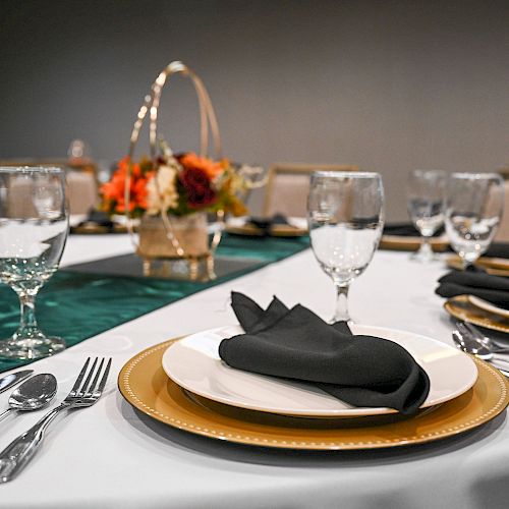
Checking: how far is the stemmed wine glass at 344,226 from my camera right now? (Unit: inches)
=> It's about 45.9 inches away.
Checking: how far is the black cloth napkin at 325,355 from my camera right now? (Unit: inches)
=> It's about 36.8 inches away.
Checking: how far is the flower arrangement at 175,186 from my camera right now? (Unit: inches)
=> It's about 59.0 inches away.
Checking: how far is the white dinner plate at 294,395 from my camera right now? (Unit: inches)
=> It's about 36.5 inches away.
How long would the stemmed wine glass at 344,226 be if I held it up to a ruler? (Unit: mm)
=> 164 millimeters end to end.
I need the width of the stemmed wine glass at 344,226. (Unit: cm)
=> Best guess: 8.1 centimeters.
